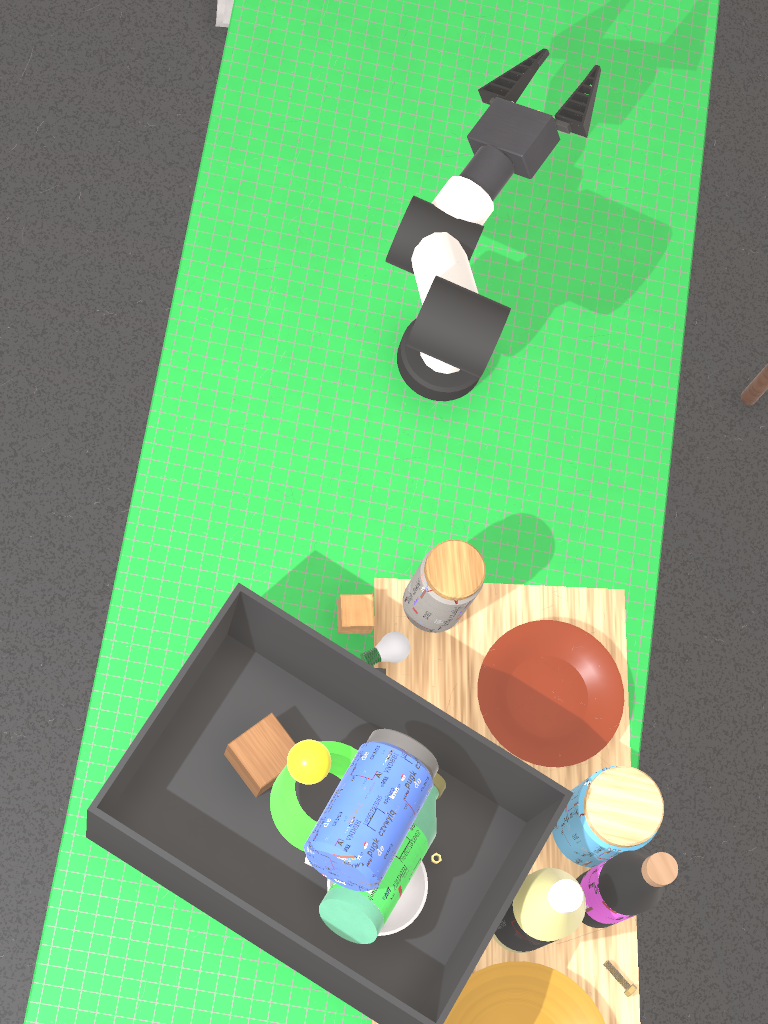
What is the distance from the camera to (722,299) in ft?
10.80

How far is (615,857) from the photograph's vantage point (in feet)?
6.08

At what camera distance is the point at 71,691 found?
2909 mm

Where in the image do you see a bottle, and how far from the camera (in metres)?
(542,911), 1.798 metres

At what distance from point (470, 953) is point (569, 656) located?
14.82 inches

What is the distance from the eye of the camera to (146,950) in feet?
6.22

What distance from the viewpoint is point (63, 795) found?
285.9 cm

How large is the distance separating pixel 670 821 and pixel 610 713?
1.02 metres

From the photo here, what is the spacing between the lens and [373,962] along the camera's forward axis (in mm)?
1923

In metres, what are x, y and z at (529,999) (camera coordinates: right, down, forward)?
(0.147, 0.491, 1.931)

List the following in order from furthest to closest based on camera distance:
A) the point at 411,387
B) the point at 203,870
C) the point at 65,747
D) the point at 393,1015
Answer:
the point at 65,747
the point at 411,387
the point at 203,870
the point at 393,1015

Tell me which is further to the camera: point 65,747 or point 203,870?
point 65,747

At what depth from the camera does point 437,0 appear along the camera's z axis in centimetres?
228.9

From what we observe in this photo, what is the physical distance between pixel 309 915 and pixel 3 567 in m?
1.19

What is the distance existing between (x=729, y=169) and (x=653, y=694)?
966 mm

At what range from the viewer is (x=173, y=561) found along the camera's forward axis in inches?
79.67

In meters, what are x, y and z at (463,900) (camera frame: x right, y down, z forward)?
(0.081, 0.396, 1.956)

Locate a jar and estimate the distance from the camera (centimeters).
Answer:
(444, 586), 191.6 centimeters

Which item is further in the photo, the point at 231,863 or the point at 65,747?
the point at 65,747
